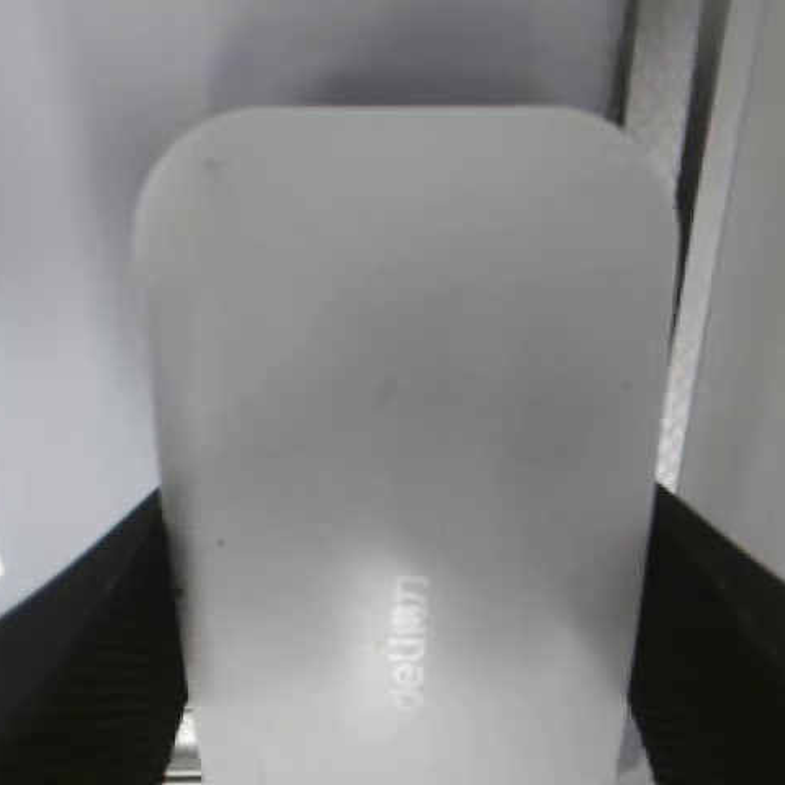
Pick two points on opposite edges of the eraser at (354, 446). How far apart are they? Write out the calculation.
Real span ~ 6.0 cm
Opposite edges: (159, 446), (654, 446)
Apparent span = 654 - 159 = 495 px
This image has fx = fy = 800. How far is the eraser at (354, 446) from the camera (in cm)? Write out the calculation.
Depth = focal length * real span / apparent span = 800 * 6.0 / 495 = 9.7 cm
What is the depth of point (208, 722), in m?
0.110
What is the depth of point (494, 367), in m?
0.094
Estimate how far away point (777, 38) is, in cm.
12.8
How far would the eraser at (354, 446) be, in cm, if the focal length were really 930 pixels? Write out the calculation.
Depth = focal length * real span / apparent span = 930 * 6.0 / 495 = 11.3 cm
